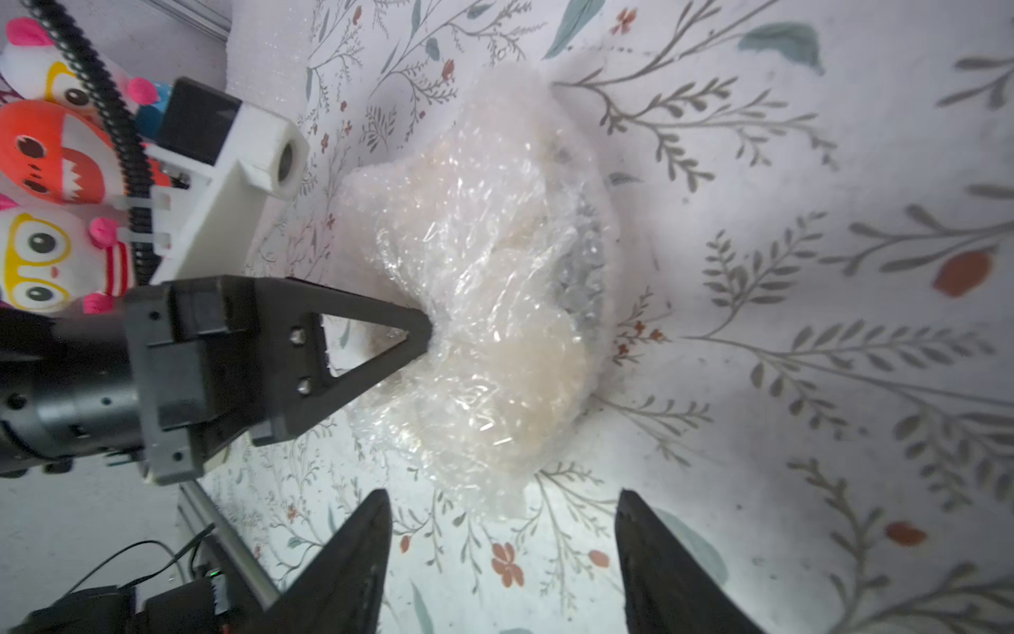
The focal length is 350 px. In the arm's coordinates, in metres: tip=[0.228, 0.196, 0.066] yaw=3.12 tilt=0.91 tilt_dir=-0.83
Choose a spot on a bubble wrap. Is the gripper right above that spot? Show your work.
Bubble wrap: pixel (480, 223)
Spot straight below the gripper: (602, 469)
Offset right in the picture ~ -0.032 m
Offset up in the picture ~ 0.091 m
Picture right, in the arm's axes = (cos(yaw), sin(yaw)) = (cos(3.12), sin(3.12)) = (-1.000, 0.022)
Picture up, in the arm's axes = (-sin(yaw), cos(yaw)) = (-0.022, -1.000)
Move = offset right * picture right + offset up * picture up = -0.032 * (-1.000, 0.022) + 0.091 * (-0.022, -1.000) = (0.030, -0.092) m
Target = tip + move = (0.228, 0.196) + (0.030, -0.092) = (0.258, 0.104) m
Length of the move = sqrt(0.030**2 + (-0.092)**2) = 0.097 m
Lined up (within 0.02 m)? 0.097 >= 0.02, so no
